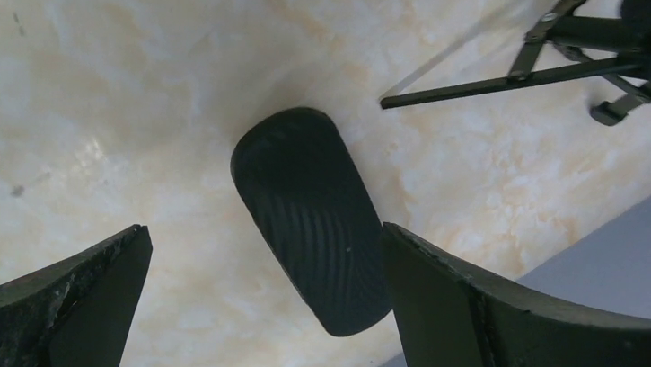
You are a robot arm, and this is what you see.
Is the thin black bar at x=611, y=65 less than 300mm from where the fingers end?
a. Yes b. No
a
